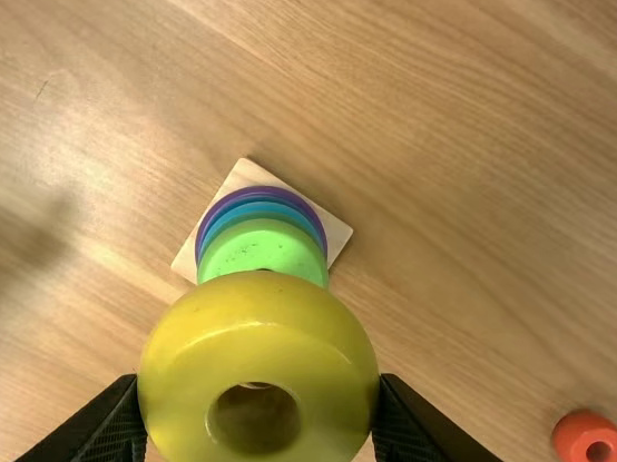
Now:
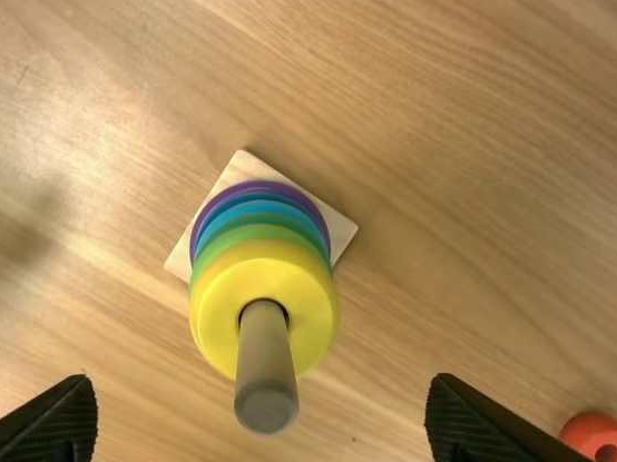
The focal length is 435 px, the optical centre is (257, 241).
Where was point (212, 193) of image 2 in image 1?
[216, 198]
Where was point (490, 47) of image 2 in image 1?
[475, 63]
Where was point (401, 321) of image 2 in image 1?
[396, 321]
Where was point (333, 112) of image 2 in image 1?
[329, 123]
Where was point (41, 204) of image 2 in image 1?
[56, 209]
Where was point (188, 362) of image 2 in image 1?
hidden
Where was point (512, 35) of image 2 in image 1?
[495, 51]
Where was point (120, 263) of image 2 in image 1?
[129, 265]
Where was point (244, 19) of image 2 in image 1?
[246, 38]
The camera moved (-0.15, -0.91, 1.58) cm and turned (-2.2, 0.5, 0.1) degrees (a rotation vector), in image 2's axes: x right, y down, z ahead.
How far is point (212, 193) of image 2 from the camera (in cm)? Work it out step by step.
In image 1: (216, 198)
Lens distortion: small
With the camera's turn undone = (216, 198) rotated by (2.2, -0.5, -0.1) degrees = (212, 181)
Disparity in y = 181 − 193 = -12 px
Pixels from centre = 181 − 241 = -60 px
Depth = (focal length × move down − pixels from centre × move ahead) ÷ disparity = (435 × (-0.91) − (-60) × 1.58) ÷ (-12) = (-395.85 − (-94.8)) ÷ (-12) = -301.05 ÷ (-12) = 25.1 cm
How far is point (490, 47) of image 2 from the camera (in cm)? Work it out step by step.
In image 1: (475, 63)
Lens distortion: small
With the camera's turn undone = (475, 63) rotated by (2.2, -0.5, -0.1) degrees = (474, 44)
Disparity in x = 474 − 490 = -16 px
Pixels from centre = 474 − 257 = 217 px
Depth = (focal length × move right − pixels from centre × move ahead) ÷ disparity = (435 × (-0.15) − 217 × 1.58) ÷ (-16) = (-65.25 − 342.86) ÷ (-16) = -408.11 ÷ (-16) = 25.5 cm
